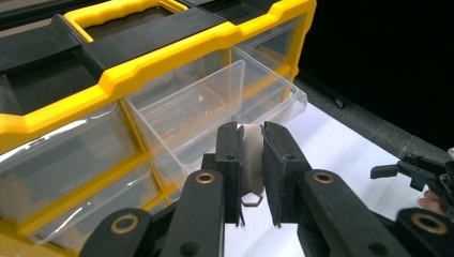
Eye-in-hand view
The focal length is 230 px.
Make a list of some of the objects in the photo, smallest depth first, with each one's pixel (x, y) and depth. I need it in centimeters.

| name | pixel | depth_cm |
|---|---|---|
| clear plastic drawer | [36, 174] | 17.9 |
| yellow black storage organizer | [106, 107] | 18.1 |
| clear plastic drawer | [178, 127] | 22.3 |
| clear plastic drawer | [72, 229] | 23.9 |
| clear plastic drawer | [271, 47] | 29.7 |

